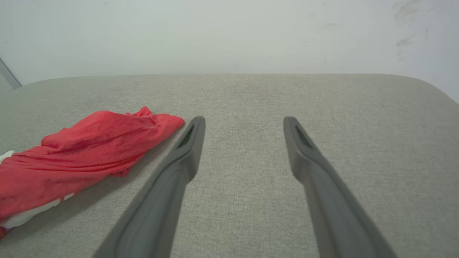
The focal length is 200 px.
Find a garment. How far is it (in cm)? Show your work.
Pixel: (93, 150)
Opposite edges: (56, 133), (85, 187)
Size in the image = √((85 - 56)² + (187 - 133)²) = 61 px
Actual size ≈ 6.7 cm
Distance = focal length × actual size / size in the image = 200 × 6.7 / 61 = 22.0 cm
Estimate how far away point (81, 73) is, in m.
0.72
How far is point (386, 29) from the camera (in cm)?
51.4
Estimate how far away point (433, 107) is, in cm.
32.6
